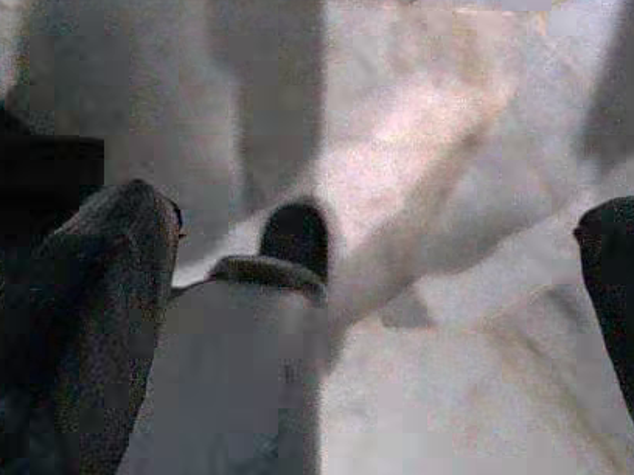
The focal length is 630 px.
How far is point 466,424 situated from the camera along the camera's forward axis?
641 millimetres

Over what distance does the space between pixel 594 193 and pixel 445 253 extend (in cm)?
15.5

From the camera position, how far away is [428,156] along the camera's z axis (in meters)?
0.602

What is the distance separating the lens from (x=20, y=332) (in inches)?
2.49

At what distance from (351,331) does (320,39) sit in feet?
0.932

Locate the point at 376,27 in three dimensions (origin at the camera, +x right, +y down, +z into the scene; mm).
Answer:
(56, -197, 578)

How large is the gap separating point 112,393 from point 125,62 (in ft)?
1.842

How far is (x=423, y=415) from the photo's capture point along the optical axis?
642 mm

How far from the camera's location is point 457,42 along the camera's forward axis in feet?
1.908

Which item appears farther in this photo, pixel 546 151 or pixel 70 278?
pixel 546 151

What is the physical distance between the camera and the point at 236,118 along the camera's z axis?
1.942ft

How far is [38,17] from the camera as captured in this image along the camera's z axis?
0.578 m

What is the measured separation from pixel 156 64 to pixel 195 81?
4.0 centimetres

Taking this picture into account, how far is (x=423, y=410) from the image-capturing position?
0.641 metres

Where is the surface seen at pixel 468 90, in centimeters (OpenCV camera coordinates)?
(14.4, -14.0, 58.9)

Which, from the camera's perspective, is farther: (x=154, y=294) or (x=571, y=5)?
(x=571, y=5)

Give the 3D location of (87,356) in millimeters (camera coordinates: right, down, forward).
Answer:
(-24, 13, 68)

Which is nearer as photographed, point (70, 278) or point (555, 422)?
point (70, 278)

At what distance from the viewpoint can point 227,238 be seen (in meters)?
0.612

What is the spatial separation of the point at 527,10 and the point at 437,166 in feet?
0.553

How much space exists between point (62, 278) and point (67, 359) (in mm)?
10
